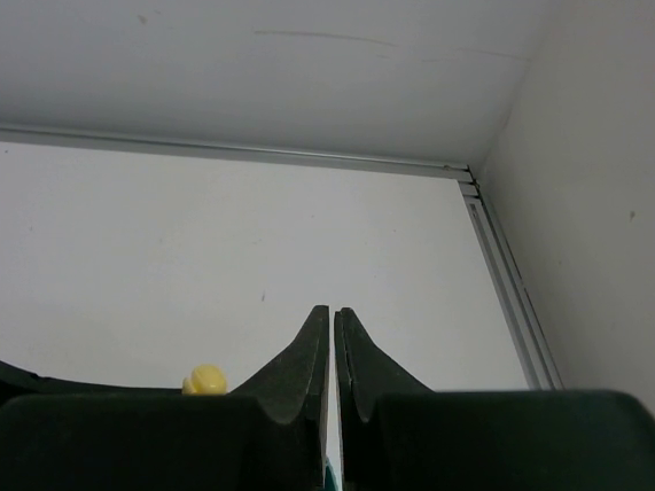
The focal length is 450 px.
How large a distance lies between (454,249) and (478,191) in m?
0.16

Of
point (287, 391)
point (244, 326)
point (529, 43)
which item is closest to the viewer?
point (287, 391)

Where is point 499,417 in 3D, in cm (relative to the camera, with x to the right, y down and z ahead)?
(1.3, 1.3, 3.2)

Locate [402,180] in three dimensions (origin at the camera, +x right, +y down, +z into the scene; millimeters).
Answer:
(105, -91, 633)

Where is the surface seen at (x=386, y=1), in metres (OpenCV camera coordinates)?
(0.070, -0.291, 0.538)

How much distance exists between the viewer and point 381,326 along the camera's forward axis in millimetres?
474

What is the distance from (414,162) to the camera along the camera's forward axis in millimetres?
696

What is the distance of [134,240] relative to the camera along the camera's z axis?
496 mm

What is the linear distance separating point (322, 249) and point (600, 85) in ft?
1.16

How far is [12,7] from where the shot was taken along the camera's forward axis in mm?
517

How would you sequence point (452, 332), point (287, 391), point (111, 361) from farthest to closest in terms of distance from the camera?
1. point (452, 332)
2. point (111, 361)
3. point (287, 391)

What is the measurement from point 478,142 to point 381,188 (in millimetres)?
200

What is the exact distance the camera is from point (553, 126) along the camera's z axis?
55.3cm

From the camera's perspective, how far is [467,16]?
0.56 m

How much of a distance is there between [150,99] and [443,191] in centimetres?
41.8

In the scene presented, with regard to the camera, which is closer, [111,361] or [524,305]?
[111,361]

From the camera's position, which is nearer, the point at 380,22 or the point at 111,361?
the point at 111,361

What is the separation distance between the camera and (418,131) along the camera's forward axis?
0.67 metres

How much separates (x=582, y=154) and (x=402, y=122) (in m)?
0.25

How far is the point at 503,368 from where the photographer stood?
18.20 inches

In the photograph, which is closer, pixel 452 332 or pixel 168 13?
pixel 452 332

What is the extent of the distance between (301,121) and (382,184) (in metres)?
0.15

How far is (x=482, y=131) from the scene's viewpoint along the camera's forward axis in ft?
2.23
